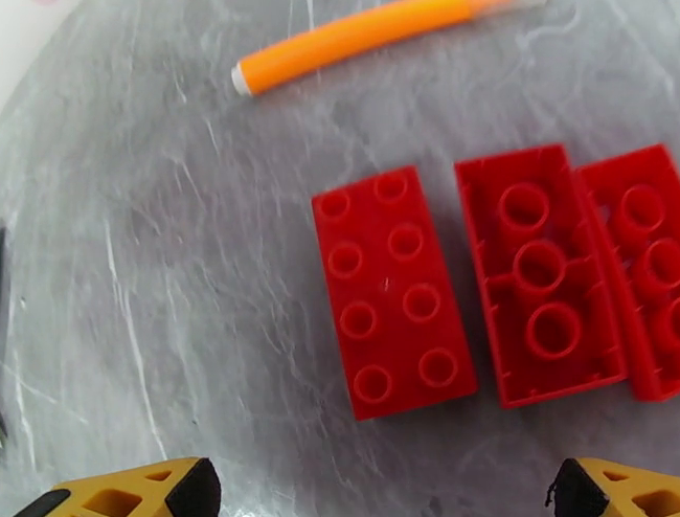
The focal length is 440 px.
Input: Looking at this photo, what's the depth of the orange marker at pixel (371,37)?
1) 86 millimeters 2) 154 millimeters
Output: 2
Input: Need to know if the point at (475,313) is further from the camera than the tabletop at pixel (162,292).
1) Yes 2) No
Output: 2
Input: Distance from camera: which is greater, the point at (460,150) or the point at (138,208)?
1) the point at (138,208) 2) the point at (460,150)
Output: 1
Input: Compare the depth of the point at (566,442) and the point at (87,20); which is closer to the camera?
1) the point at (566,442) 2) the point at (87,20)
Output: 1
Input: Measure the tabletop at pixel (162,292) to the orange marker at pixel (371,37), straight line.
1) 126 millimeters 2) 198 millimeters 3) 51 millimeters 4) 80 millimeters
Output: 1
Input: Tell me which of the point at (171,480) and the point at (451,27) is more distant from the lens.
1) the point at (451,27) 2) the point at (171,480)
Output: 1
